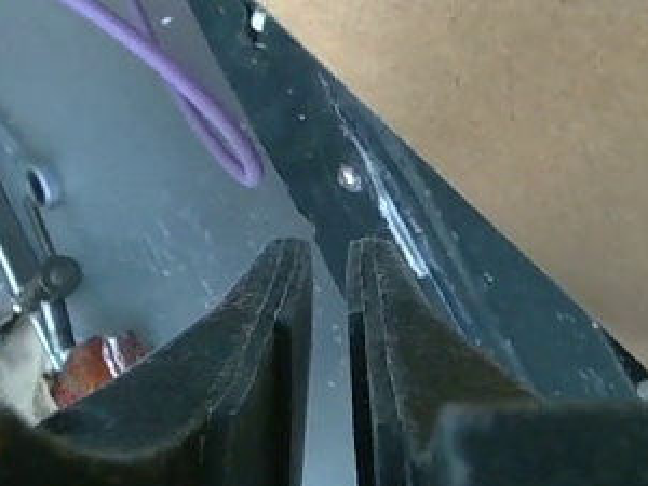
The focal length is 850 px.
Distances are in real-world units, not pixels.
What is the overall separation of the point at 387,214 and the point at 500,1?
0.801 ft

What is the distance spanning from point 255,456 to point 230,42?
32.0 cm

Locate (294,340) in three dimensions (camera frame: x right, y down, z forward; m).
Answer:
(-0.004, 0.013, 0.116)

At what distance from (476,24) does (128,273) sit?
49.7 centimetres

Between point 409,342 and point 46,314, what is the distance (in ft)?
2.004

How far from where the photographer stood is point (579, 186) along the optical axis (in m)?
0.111

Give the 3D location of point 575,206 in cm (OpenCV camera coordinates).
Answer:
(3.4, -0.5, 11.4)

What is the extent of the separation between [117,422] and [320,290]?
32.5cm

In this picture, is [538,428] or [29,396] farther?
[29,396]

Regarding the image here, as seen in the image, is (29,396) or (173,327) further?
(29,396)

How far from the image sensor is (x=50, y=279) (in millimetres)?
631

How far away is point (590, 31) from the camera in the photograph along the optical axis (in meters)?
0.093

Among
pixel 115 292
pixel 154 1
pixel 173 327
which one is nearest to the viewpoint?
pixel 154 1

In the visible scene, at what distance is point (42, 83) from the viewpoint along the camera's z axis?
0.572m

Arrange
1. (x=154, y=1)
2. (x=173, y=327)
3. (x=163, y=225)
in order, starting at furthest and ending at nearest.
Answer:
(x=173, y=327), (x=163, y=225), (x=154, y=1)

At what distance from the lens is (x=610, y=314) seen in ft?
0.410

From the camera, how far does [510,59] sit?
10.3cm

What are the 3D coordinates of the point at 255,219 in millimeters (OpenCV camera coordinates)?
(-33, -12, 423)

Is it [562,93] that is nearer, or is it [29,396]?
[562,93]

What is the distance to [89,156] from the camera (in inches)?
21.90

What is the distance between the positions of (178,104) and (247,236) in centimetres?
7.7

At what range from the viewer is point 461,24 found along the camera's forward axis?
104 millimetres

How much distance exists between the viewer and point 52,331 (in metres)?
0.669
